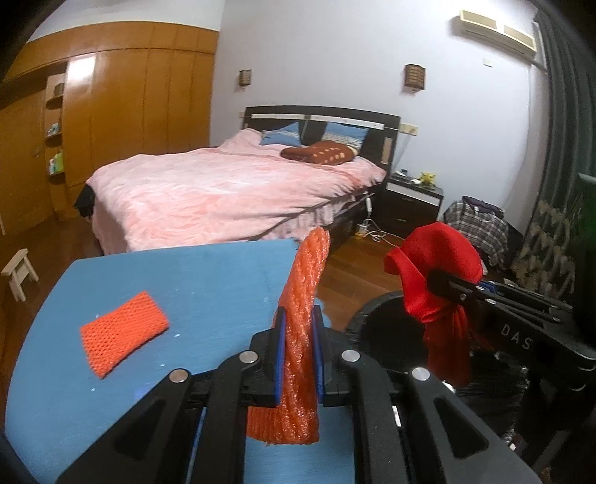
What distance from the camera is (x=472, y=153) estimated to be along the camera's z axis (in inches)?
56.09

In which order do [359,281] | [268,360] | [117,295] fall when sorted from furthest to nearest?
[359,281]
[117,295]
[268,360]

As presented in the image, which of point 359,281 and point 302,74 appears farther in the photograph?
point 302,74

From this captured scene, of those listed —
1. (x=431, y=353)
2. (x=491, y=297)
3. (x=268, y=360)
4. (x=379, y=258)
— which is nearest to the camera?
(x=268, y=360)

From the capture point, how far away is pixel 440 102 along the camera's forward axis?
1.395m

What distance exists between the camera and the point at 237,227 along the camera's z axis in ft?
2.343

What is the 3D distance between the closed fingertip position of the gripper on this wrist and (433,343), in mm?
122

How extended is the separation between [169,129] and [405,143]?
9.723ft

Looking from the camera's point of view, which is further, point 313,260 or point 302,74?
point 302,74

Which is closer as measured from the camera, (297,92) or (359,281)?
(359,281)

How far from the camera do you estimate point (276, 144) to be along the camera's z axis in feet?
6.730

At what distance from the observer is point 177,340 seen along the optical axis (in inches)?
10.67

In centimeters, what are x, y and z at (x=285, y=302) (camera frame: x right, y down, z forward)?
(-0.6, 2.5, 11.4)

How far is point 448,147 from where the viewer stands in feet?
5.044

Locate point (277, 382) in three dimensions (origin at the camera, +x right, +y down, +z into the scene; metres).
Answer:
(-0.007, 0.041, 0.065)

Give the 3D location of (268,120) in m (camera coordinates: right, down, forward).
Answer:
(-0.355, -1.583, 2.371)

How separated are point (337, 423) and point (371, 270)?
4.054ft

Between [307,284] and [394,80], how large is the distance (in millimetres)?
2331

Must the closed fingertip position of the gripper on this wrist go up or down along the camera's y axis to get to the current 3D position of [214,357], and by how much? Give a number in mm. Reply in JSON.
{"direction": "down", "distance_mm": 99}

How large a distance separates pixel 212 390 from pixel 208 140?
383.7cm

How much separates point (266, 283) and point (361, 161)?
179.6cm

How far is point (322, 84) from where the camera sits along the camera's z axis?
1.915 metres

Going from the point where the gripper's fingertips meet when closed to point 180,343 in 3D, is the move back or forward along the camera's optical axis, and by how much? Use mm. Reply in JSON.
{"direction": "forward", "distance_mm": 139}

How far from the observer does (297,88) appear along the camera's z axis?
81.57 inches

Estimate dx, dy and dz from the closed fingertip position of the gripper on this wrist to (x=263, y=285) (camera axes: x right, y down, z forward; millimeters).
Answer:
(-59, 21, 264)

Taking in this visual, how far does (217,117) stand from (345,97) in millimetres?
2019

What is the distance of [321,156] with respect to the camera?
1.517 m
